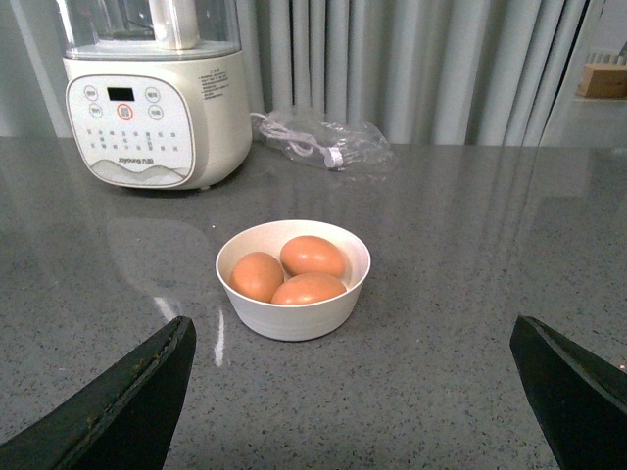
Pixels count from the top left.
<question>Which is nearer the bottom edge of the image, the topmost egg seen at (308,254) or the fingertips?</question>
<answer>the fingertips</answer>
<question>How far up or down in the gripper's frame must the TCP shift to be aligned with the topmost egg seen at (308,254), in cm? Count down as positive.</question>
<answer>10.4</answer>
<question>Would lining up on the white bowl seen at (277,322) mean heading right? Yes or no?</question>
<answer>no</answer>
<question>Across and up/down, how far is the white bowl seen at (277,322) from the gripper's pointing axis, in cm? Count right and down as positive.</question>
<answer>[-3.4, 11.5]</answer>
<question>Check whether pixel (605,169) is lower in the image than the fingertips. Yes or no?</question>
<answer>no</answer>
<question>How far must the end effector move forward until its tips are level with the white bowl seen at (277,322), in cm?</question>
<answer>12.9</answer>
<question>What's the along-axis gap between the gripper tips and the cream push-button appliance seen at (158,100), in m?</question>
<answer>0.373</answer>
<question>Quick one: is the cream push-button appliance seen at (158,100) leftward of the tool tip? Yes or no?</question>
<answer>yes</answer>
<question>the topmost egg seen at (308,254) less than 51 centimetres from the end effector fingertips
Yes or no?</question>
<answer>yes</answer>
